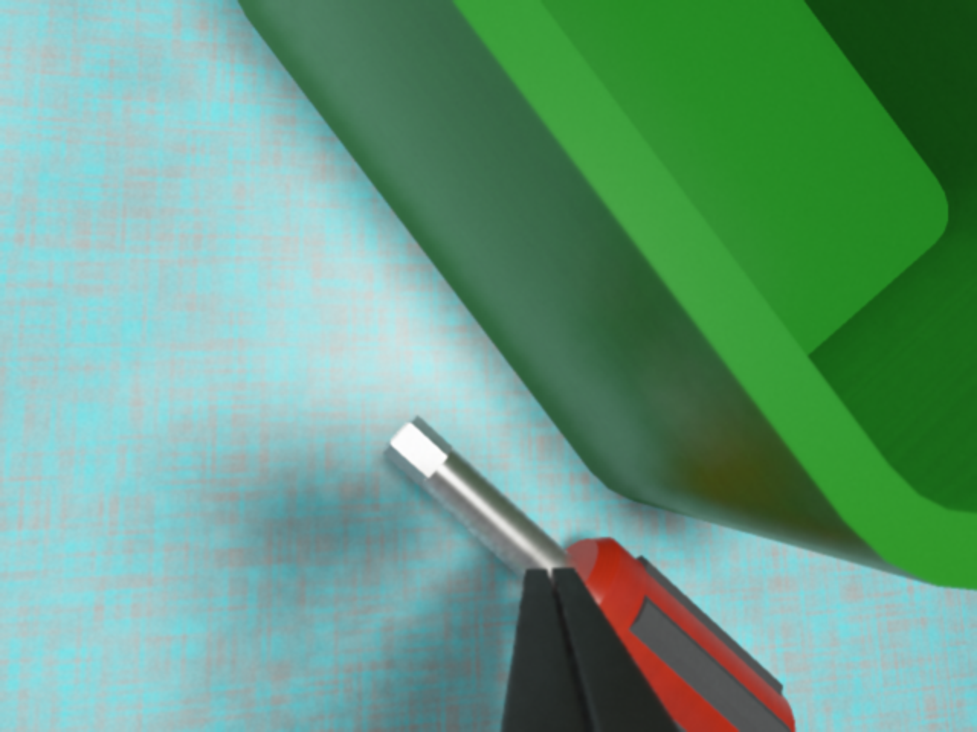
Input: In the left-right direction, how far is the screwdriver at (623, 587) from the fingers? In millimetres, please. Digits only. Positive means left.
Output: -15
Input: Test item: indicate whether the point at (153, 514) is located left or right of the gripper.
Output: left
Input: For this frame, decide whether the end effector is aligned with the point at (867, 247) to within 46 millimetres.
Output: nope
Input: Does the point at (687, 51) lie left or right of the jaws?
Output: right
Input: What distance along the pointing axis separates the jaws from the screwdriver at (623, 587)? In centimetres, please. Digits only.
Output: 1.0
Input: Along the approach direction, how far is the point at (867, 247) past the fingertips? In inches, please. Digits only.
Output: 2.8
